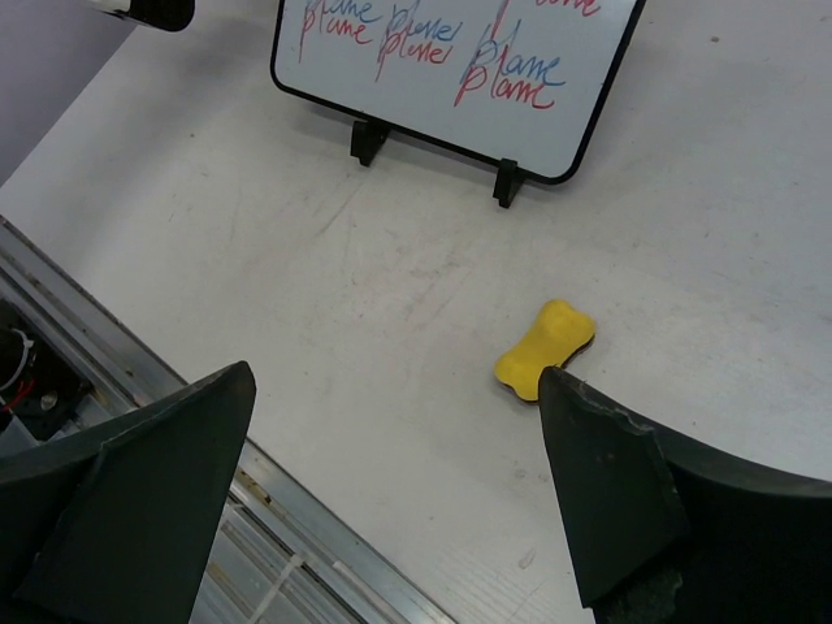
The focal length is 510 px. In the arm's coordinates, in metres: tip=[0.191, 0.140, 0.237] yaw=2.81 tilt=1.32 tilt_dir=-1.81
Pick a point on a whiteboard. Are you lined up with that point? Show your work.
Whiteboard: at (495, 81)
Going straight down, the gripper lands at: (511, 471)
Error right in the image ≈ 0.018 m (measured in the arm's xy plane; from this camera angle, the point appears left of the landing spot)
Error up in the image ≈ 0.280 m
Image right, in the arm's axes = (cos(yaw), sin(yaw)) = (cos(2.81), sin(2.81)) = (-0.946, 0.326)
Image up, in the arm's axes = (-sin(yaw), cos(yaw)) = (-0.326, -0.946)
Move = error right × image right + error up × image up = 0.018 × (-0.946, 0.326) + 0.280 × (-0.326, -0.946) = (-0.108, -0.259) m
Target = tip + move = (0.191, 0.140) + (-0.108, -0.259) = (0.083, -0.119) m
Distance to move = √((-0.108)² + (-0.259)²) = 0.281 m
Lined up (within 0.02 m)? 0.281 ≥ 0.02, so no
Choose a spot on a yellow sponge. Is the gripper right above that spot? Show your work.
Yellow sponge: at (562, 332)
Going straight down, the gripper lands at: (511, 471)
Error right in the image ≈ 0.044 m
Error up in the image ≈ 0.088 m
Image right, in the arm's axes = (cos(yaw), sin(yaw)) = (cos(2.81), sin(2.81)) = (-0.946, 0.326)
Image up, in the arm's axes = (-sin(yaw), cos(yaw)) = (-0.326, -0.946)
Move = error right × image right + error up × image up = 0.044 × (-0.946, 0.326) + 0.088 × (-0.326, -0.946) = (-0.070, -0.069) m
Target = tip + move = (0.191, 0.140) + (-0.070, -0.069) = (0.121, 0.071) m
Distance to move = √((-0.070)² + (-0.069)²) = 0.098 m
Lined up (within 0.02 m)? 0.098 ≥ 0.02, so no
